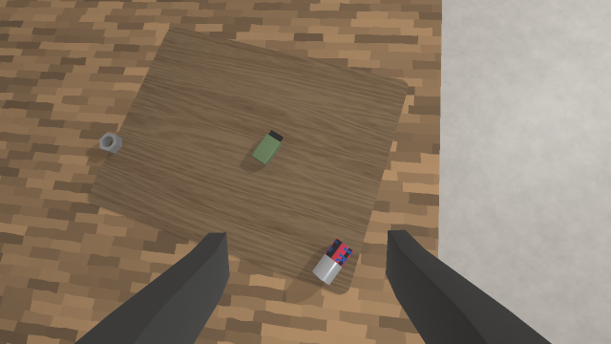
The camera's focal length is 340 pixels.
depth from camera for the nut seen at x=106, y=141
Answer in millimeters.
498 millimeters
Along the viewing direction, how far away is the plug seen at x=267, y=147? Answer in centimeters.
46 centimeters
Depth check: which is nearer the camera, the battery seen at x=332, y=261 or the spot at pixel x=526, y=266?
The battery seen at x=332, y=261
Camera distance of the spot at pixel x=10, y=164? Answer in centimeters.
52 centimeters
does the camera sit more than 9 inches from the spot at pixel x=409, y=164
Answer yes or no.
Yes
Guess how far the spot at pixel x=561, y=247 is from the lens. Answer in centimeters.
118 centimeters
